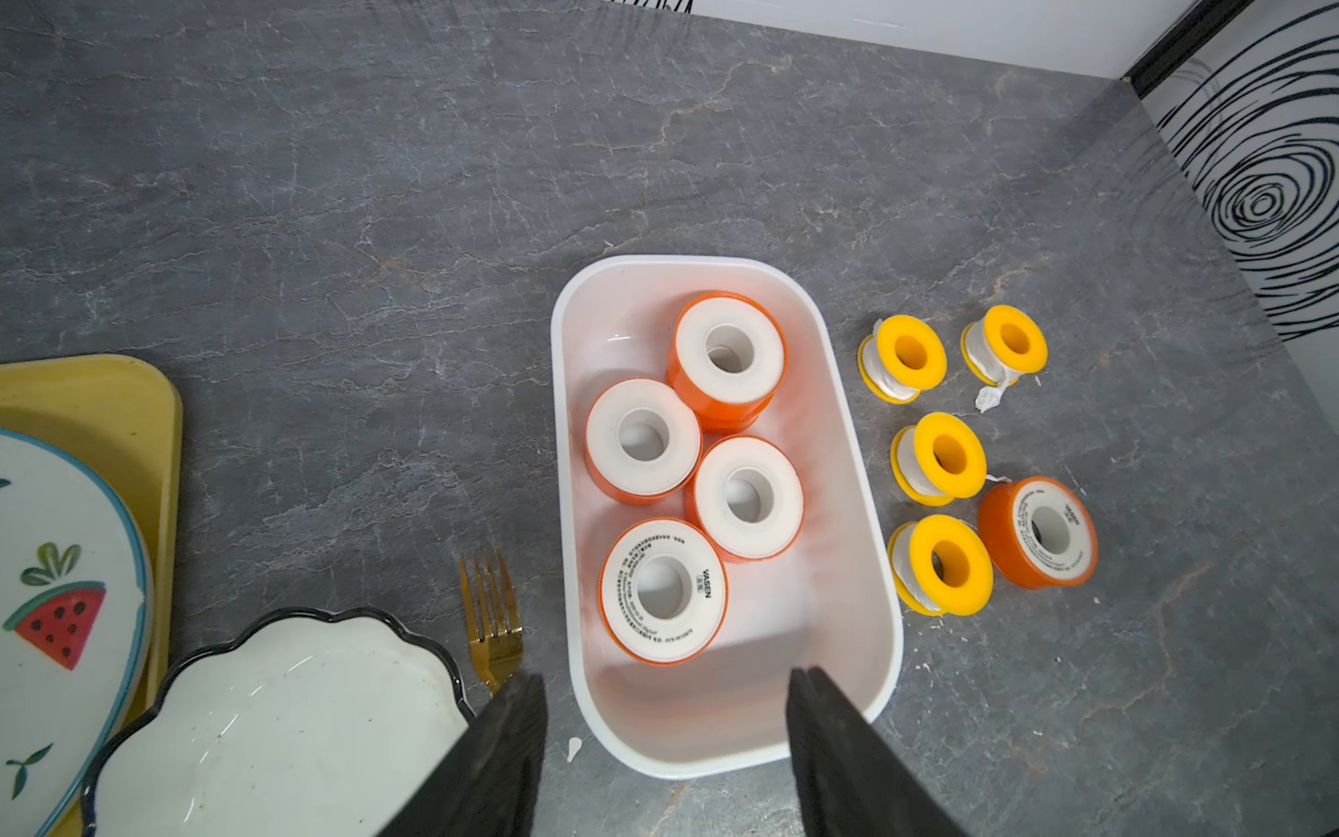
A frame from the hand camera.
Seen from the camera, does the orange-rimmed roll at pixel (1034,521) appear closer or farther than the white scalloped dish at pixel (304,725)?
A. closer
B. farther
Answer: B
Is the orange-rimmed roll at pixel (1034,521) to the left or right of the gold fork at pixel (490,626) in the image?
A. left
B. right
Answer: B
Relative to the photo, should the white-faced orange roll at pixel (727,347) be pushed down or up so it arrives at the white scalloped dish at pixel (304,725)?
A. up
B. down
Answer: B
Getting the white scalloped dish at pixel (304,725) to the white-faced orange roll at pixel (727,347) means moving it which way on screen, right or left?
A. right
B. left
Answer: A
